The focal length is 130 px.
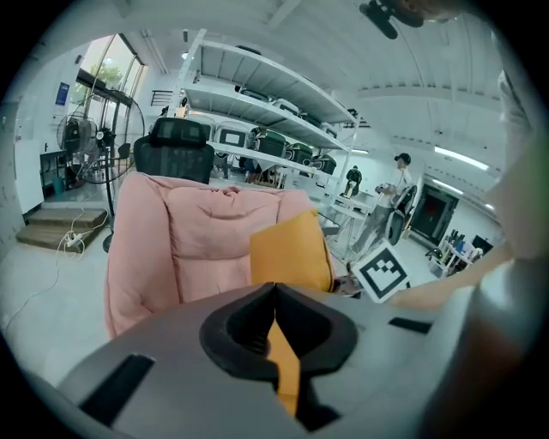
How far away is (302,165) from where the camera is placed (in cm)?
130.2

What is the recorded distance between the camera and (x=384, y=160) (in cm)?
367.6

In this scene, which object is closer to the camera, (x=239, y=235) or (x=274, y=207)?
(x=239, y=235)

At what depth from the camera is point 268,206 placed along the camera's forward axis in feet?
1.51

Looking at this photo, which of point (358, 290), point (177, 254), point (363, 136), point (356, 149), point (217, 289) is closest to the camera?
point (358, 290)

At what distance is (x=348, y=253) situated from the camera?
1.96 metres

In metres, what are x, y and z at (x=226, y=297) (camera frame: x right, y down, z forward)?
(-0.032, 0.054, 0.078)

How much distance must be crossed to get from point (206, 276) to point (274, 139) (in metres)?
1.31

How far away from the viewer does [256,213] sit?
431mm

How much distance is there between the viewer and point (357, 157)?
179.21 inches

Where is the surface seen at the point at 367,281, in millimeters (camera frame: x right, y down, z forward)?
(123, 83, 138)

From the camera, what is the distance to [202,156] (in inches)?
31.13

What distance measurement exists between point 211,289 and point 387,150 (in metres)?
6.05

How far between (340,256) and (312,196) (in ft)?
3.28

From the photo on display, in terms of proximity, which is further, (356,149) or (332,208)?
(356,149)

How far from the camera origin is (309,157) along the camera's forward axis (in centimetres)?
147.5

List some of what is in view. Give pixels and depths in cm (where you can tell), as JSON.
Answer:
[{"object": "pink armchair", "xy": [171, 240], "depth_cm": 30.8}, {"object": "orange pillow", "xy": [287, 253]}]

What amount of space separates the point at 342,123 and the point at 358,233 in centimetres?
217.2
